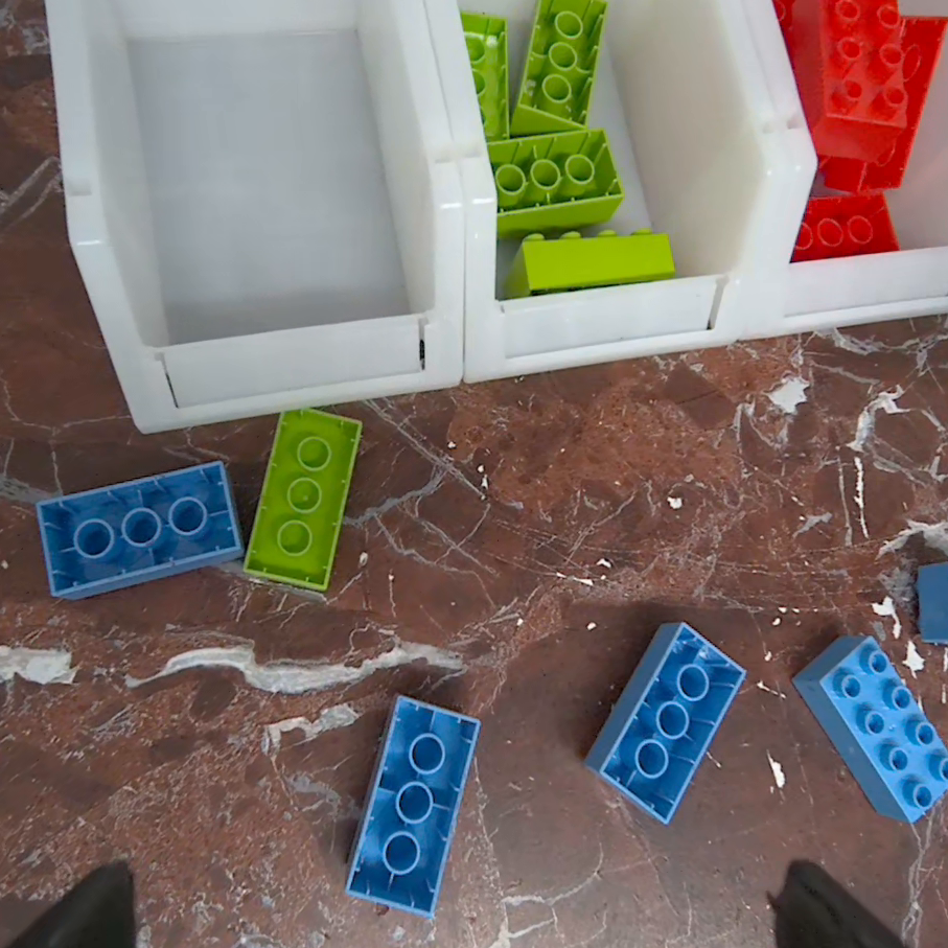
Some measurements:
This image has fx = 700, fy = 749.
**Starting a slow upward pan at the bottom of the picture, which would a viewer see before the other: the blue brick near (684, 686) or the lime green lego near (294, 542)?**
The blue brick

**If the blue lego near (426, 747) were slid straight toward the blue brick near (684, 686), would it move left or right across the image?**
Right

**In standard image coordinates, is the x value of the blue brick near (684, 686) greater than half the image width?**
Yes

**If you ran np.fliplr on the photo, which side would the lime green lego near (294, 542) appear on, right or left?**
Right

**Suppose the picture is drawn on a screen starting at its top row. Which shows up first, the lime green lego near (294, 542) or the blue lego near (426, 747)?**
The lime green lego

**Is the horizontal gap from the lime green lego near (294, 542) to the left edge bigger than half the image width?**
No

